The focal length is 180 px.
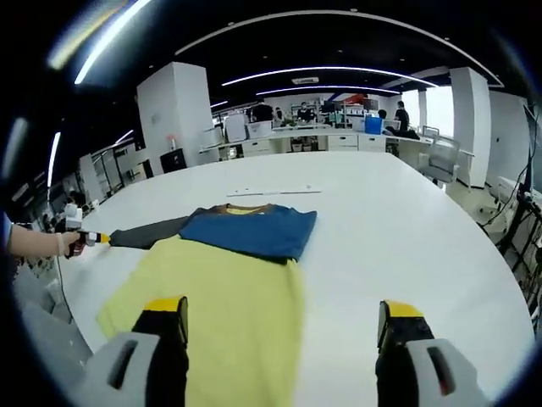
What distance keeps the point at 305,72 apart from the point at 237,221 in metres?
6.182

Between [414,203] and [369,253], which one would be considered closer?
[369,253]

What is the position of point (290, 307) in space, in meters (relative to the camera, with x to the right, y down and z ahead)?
(0.012, 0.113, 0.203)

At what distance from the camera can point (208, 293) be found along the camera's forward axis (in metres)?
0.233

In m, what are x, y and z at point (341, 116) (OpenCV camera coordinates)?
(2.003, -3.269, 4.924)

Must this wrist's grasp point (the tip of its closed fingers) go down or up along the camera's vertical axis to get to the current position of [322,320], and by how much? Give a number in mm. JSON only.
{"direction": "down", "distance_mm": 67}

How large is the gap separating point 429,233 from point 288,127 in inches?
200.77

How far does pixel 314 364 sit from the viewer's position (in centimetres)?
13.6

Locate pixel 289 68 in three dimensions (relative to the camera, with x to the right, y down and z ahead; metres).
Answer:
(0.241, -3.997, 3.574)

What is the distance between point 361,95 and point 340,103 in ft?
4.283

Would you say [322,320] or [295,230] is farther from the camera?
[295,230]

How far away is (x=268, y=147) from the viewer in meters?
2.288

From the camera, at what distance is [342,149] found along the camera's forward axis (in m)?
2.136

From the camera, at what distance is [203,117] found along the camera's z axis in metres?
2.655

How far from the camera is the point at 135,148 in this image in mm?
2442

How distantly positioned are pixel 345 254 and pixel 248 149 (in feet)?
7.676

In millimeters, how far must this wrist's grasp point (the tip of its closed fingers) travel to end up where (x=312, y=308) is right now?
98

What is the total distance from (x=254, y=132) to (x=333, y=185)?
82.59 inches

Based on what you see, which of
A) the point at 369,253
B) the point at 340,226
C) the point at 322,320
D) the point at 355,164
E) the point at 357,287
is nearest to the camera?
the point at 322,320

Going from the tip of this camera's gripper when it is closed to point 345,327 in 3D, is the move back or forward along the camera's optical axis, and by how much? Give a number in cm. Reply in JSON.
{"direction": "forward", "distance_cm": 4.0}

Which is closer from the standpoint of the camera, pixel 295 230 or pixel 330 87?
pixel 295 230

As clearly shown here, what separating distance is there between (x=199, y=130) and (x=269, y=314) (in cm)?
321.5

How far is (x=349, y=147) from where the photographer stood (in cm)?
210.1

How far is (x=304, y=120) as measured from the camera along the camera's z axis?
520.1 centimetres

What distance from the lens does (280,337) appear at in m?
0.169

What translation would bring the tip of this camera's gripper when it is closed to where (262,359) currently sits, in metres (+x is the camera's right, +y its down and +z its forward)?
(-0.030, 0.096, 0.018)

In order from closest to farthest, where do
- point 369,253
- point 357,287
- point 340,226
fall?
point 357,287
point 369,253
point 340,226
